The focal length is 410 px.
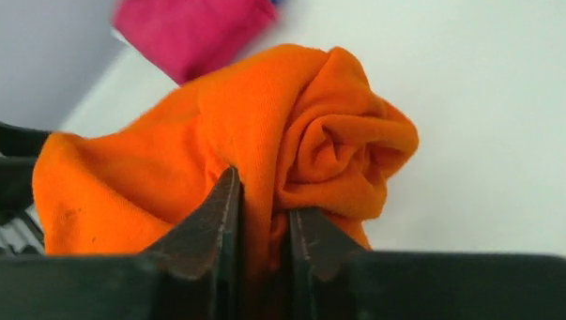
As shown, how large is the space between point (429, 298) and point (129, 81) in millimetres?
807

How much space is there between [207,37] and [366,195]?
20.92 inches

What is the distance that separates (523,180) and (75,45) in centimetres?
81.5

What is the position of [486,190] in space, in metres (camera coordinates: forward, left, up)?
(0.466, -0.232, -0.035)

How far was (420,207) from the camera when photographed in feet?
1.586

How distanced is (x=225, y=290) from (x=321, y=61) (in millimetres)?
83

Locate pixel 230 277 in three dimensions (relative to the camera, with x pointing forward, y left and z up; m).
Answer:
(0.074, 0.009, -0.021)

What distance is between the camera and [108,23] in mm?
836

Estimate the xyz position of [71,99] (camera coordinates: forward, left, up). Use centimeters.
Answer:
(84.6, 44.9, 13.0)

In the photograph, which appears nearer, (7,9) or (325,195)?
(325,195)

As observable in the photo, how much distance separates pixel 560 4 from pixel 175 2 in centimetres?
55.4

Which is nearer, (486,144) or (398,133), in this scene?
(398,133)

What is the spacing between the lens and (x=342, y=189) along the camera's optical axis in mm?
119

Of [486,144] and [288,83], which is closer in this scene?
[288,83]

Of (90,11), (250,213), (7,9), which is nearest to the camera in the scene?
(250,213)

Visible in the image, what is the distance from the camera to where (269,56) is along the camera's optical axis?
12.8 centimetres

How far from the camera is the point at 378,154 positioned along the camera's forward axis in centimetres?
13.7

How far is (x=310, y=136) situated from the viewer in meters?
0.116

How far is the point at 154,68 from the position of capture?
74.8cm

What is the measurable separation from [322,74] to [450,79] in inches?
18.30

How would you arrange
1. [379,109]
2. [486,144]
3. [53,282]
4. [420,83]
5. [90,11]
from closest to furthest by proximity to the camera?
[53,282] < [379,109] < [486,144] < [420,83] < [90,11]

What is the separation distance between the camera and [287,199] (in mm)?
111

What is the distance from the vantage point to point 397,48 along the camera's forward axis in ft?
1.904
